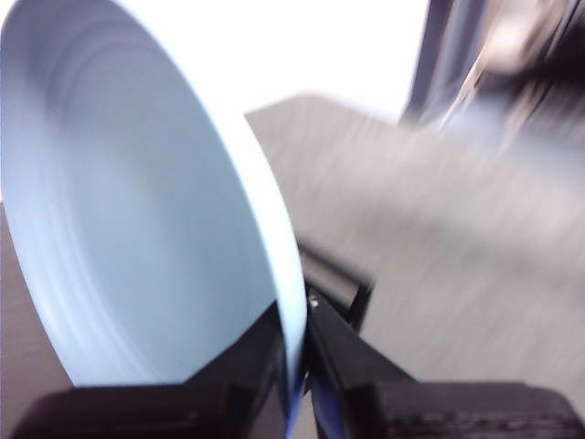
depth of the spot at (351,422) 0.069 m.
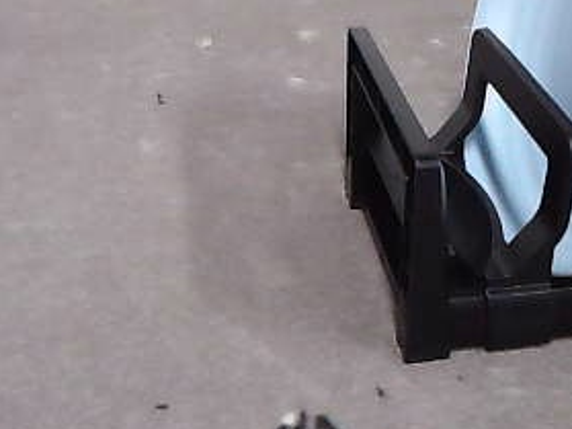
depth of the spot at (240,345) 0.328 m.
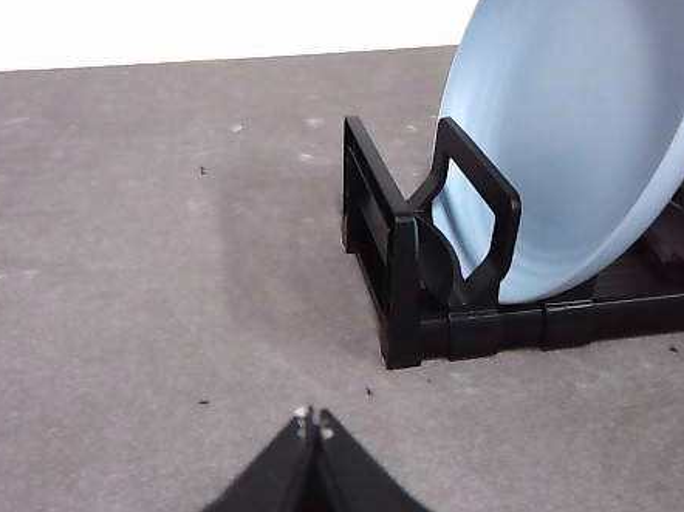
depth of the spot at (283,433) 0.116 m.
